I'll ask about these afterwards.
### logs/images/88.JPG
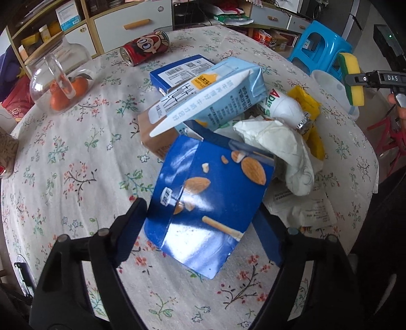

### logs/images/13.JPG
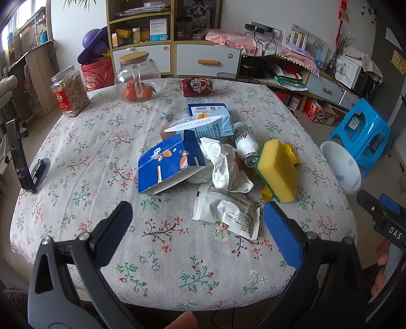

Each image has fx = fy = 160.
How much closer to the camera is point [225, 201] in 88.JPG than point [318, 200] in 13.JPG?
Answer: 13.3cm
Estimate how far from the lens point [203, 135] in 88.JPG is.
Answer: 10.4cm
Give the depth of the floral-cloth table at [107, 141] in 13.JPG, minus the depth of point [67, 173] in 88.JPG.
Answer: 14.5cm
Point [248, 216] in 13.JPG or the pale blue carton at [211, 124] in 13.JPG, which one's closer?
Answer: Point [248, 216] in 13.JPG
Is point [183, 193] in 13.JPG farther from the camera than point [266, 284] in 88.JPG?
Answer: Yes
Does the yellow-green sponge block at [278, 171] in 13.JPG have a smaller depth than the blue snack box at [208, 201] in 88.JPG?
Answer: No
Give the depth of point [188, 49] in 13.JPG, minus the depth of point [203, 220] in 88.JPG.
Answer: 62.3cm
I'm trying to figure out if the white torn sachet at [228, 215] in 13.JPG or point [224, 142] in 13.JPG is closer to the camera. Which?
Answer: The white torn sachet at [228, 215] in 13.JPG
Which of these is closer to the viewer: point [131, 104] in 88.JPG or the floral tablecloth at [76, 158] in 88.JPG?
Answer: The floral tablecloth at [76, 158] in 88.JPG
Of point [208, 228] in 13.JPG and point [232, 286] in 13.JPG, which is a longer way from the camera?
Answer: Point [208, 228] in 13.JPG
